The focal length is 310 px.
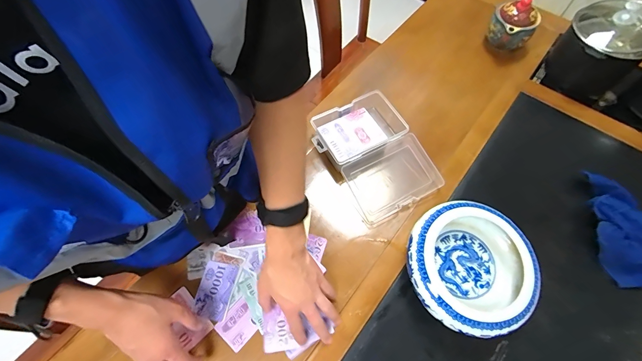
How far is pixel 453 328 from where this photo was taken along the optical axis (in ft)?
1.437

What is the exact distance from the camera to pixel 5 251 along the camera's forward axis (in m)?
0.170

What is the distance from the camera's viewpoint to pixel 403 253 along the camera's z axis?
20.64 inches

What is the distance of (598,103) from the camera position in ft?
2.204

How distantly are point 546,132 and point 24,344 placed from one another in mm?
1287

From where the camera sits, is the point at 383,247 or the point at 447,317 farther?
the point at 383,247

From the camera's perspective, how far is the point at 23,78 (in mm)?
202

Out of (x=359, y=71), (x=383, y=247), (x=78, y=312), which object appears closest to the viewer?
(x=78, y=312)

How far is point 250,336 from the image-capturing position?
18.74 inches

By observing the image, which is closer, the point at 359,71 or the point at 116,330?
the point at 116,330

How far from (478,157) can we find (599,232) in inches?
9.05

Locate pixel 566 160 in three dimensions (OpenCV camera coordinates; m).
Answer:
(0.496, -0.040, 0.626)

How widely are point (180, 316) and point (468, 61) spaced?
79.0 cm

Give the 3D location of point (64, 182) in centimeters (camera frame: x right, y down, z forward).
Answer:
(-15.7, 0.1, 19.3)

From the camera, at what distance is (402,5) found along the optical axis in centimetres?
187.4

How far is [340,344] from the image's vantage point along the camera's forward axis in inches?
18.47

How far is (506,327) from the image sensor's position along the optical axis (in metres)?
0.430

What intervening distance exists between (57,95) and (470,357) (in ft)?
1.894

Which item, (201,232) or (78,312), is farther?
(201,232)

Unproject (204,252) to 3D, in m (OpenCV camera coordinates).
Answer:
(-0.199, 0.123, 0.535)

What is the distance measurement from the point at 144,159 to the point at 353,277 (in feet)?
1.310

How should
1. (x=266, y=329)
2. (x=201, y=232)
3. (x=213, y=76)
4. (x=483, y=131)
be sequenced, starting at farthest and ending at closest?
1. (x=483, y=131)
2. (x=266, y=329)
3. (x=201, y=232)
4. (x=213, y=76)

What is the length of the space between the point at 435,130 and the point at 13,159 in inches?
25.52
